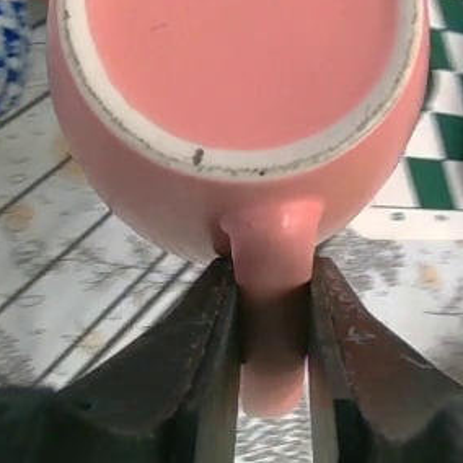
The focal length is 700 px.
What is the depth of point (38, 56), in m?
0.351
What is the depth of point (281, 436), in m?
0.339
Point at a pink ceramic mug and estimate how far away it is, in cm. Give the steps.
Location: (238, 33)
Edges: (50, 31), (388, 175)
Apparent size = √((388 - 50)² + (175 - 31)²) = 367 px
Physical size ≈ 5.8 cm
Depth = focal length × physical size / apparent size = 700 × 5.8 / 367 = 11.1 cm
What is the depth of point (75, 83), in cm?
10.4
